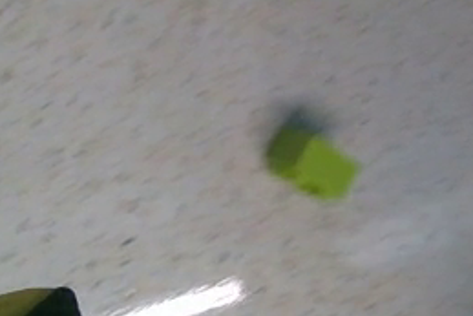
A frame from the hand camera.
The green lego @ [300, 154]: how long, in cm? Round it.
4 cm
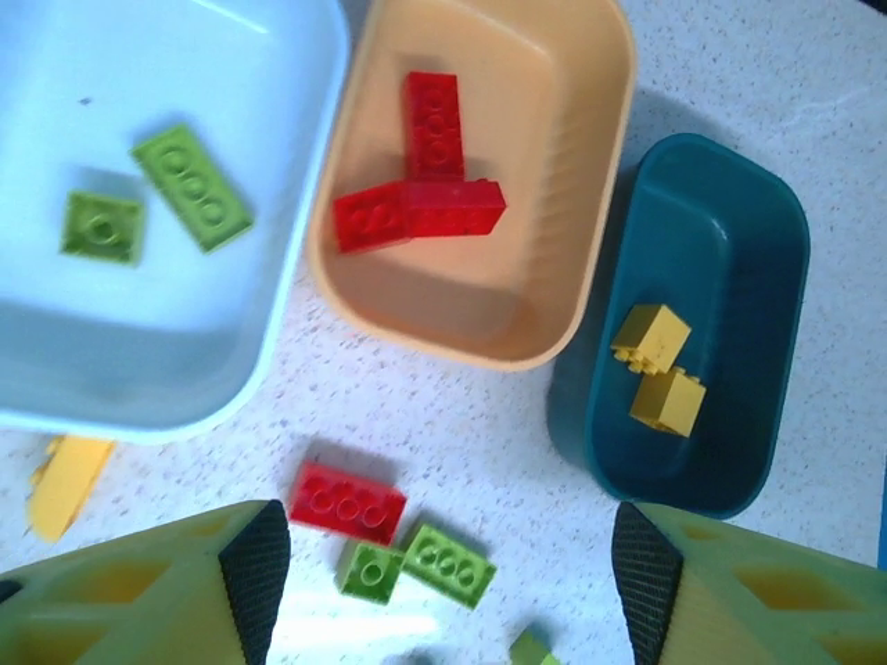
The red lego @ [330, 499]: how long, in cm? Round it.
7 cm
